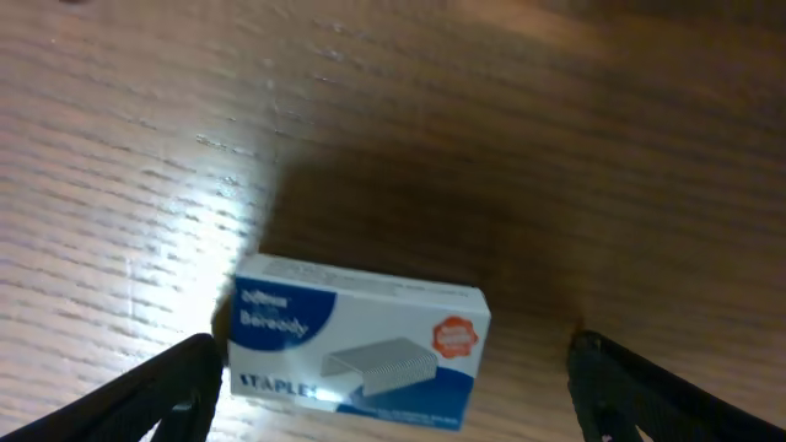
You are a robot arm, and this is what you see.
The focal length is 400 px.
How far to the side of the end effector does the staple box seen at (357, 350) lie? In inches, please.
left: 0.2
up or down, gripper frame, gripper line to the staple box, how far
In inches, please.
up: 0.6
